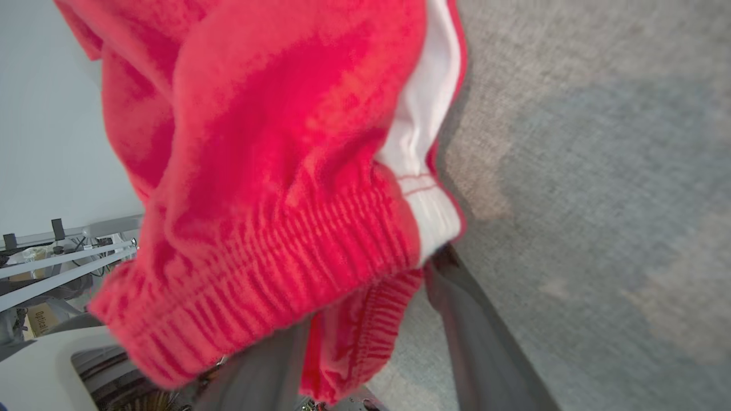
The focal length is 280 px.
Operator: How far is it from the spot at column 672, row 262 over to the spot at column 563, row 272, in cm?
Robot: 2.3 cm
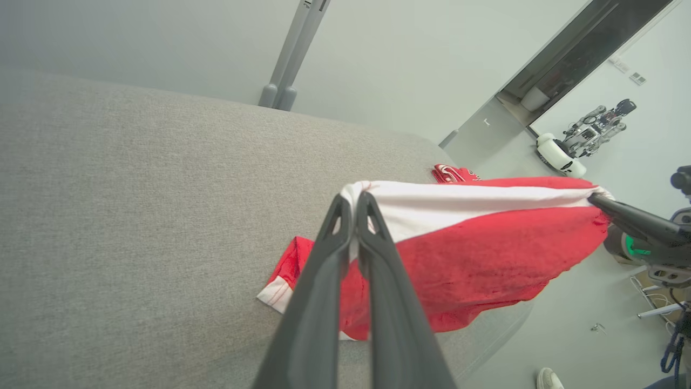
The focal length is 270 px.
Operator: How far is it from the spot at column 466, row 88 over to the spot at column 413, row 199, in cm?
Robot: 117.6 cm
